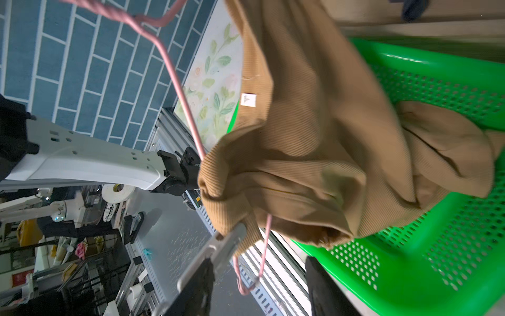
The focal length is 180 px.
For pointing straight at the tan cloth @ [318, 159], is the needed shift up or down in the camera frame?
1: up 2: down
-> 1
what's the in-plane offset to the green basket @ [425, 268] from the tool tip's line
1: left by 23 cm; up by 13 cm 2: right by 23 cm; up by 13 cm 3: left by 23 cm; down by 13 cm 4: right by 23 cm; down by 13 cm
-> 4
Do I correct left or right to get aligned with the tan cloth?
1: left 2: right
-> 2
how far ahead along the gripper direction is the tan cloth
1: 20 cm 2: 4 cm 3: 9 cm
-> 3
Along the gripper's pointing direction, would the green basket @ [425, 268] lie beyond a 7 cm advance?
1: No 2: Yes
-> 2
